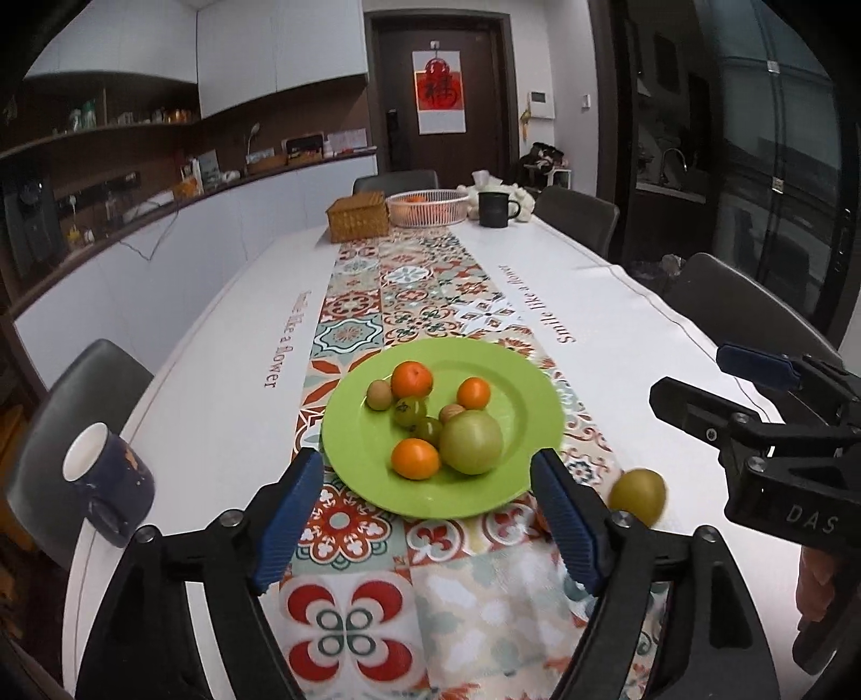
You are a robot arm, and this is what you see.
Do you know how wide the smaller tangerine located at x=414, y=457 is (cm)?
3.8

the green plate or the smaller tangerine located at x=414, y=457 nearer to camera
smaller tangerine

